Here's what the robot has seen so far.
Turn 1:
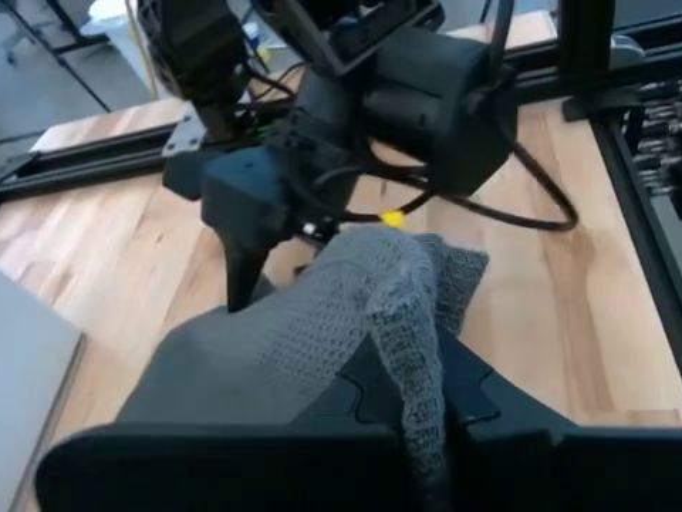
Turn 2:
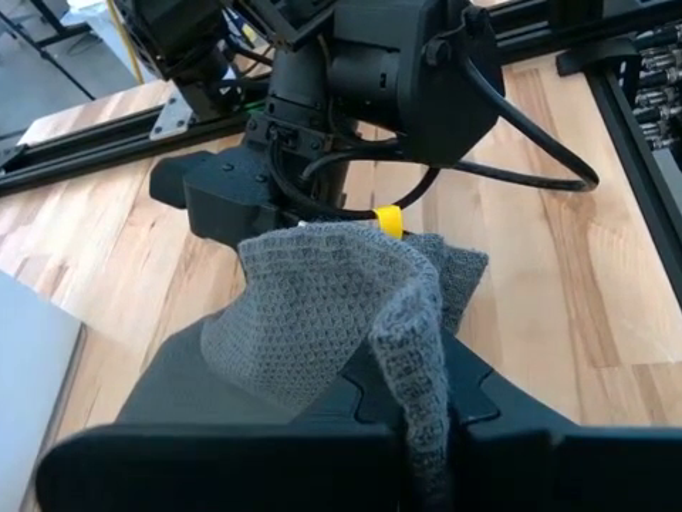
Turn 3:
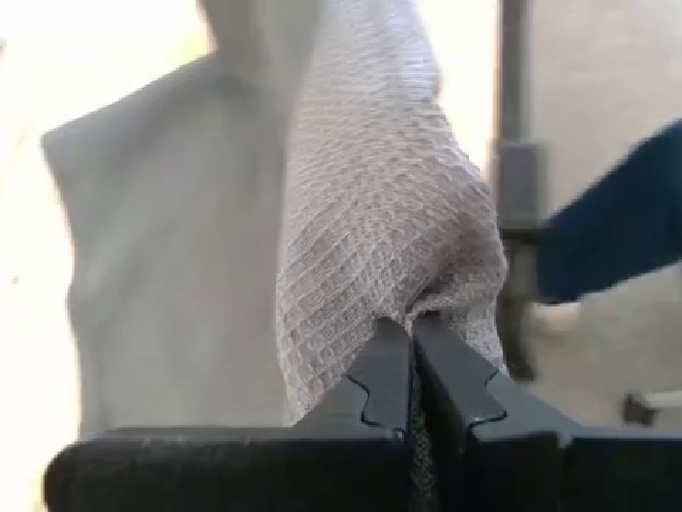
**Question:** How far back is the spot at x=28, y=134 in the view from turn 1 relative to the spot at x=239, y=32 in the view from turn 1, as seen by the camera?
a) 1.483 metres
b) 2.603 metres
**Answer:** b)

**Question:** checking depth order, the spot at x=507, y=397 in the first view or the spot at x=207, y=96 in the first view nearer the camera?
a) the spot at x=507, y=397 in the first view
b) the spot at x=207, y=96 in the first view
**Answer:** a)

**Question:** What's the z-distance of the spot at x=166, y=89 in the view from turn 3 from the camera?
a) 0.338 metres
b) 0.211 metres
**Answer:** a)

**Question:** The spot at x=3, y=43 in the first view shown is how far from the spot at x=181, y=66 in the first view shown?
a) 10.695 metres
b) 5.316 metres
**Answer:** b)

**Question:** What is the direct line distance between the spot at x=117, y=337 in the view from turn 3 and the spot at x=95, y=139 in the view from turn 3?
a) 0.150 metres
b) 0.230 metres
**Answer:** a)

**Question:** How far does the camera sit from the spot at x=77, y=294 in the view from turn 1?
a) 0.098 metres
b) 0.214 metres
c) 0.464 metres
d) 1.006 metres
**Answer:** c)

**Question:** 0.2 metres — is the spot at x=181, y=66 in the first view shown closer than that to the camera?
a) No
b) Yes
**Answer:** a)

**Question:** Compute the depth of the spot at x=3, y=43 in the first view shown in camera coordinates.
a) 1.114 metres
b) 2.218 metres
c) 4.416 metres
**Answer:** c)

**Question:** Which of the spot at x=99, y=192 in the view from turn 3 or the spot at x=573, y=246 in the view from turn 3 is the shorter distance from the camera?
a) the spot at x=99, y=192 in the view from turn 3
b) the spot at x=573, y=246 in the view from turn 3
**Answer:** a)

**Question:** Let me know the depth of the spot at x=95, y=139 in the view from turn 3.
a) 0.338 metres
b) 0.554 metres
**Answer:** a)

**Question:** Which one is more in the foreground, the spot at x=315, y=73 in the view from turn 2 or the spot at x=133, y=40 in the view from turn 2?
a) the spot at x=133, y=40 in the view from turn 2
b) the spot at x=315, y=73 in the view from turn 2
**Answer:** b)

